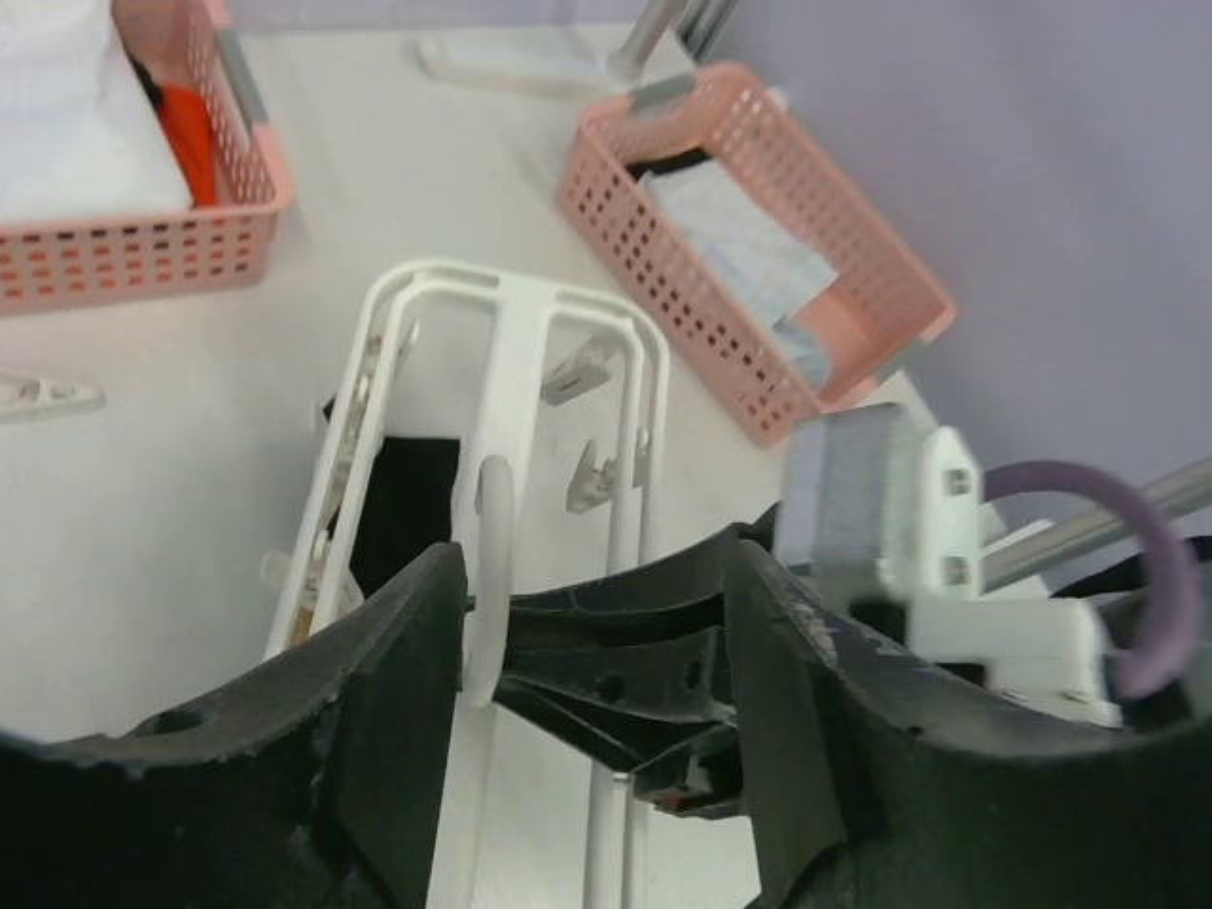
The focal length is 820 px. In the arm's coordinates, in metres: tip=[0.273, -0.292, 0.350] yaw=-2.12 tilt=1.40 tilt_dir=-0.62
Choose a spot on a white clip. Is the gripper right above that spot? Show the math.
White clip: pixel (48, 398)
Where the gripper would land: (354, 787)
Gap right in the image ≈ -0.190 m
Gap up in the image ≈ 0.186 m
Image right, in the arm's axes = (cos(yaw), sin(yaw)) = (cos(-2.12), sin(-2.12)) = (-0.522, -0.853)
Image up, in the arm's axes = (-sin(yaw), cos(yaw)) = (0.853, -0.522)
Move = gap right × image right + gap up × image up = -0.190 × (-0.522, -0.853) + 0.186 × (0.853, -0.522) = (0.258, 0.065) m
Target = tip + move = (0.273, -0.292) + (0.258, 0.065) = (0.531, -0.227) m
Distance to move = √(0.258² + 0.065²) = 0.266 m
Lined up (within 0.02 m)? 0.266 ≥ 0.02, so no
